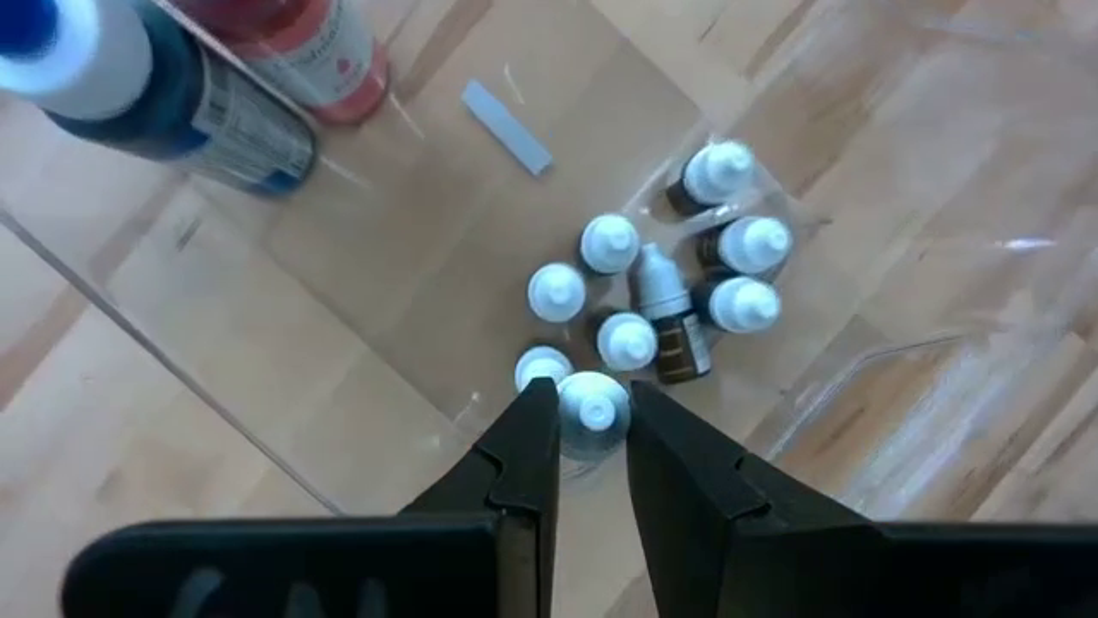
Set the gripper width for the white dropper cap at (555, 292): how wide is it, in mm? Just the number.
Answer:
17
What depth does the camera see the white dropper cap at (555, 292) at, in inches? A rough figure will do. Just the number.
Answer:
7
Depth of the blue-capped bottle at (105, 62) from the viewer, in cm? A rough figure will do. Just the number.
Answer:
11
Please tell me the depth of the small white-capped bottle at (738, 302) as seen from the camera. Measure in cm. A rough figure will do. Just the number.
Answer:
17
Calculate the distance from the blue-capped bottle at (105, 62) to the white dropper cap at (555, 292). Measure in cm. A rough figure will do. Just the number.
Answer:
11
